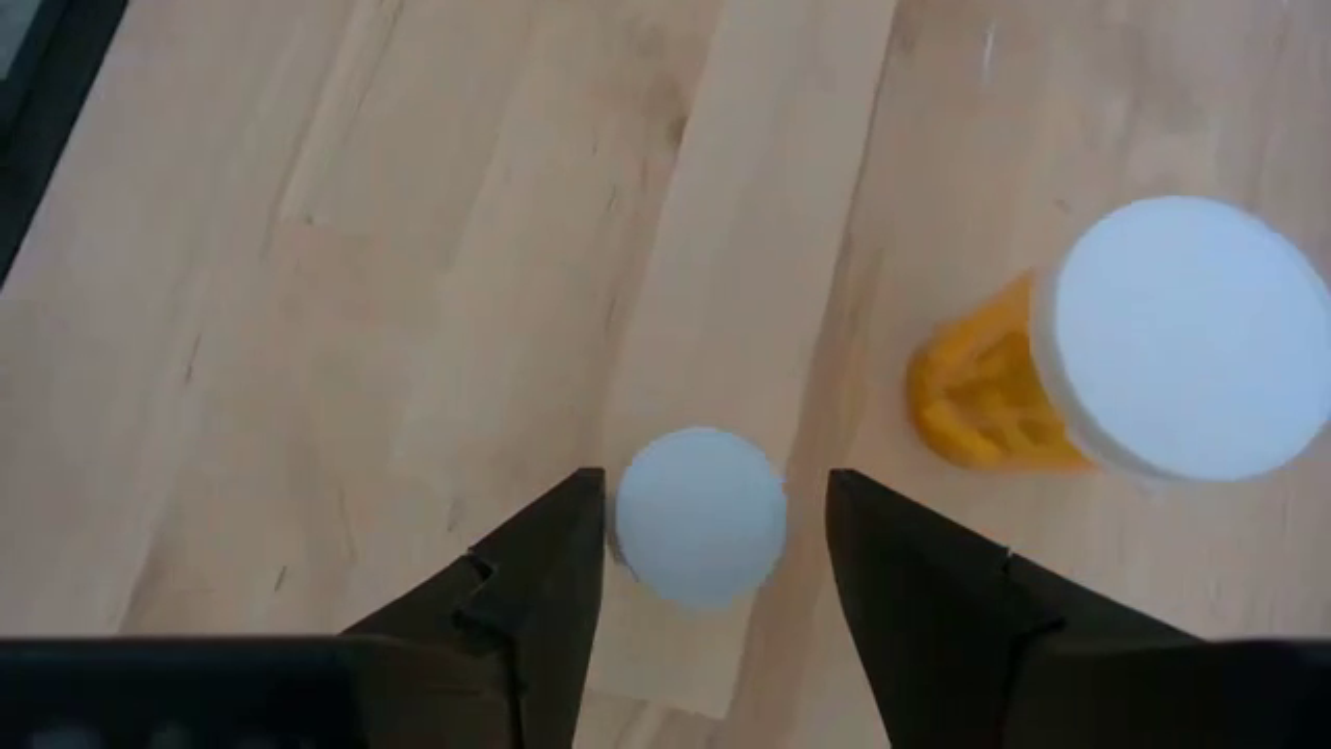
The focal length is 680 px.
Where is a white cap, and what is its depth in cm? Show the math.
Pixel: (1180, 315)
Edge pixels: (1181, 198), (1181, 477)
Apparent span = 477 - 198 = 279 px
Physical span ~ 4.4 cm
Distance from the camera = focal length * physical span / apparent span = 680 * 4.4 / 279 = 10.7 cm
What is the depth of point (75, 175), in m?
0.169
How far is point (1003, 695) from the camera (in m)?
0.061
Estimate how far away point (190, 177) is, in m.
0.169
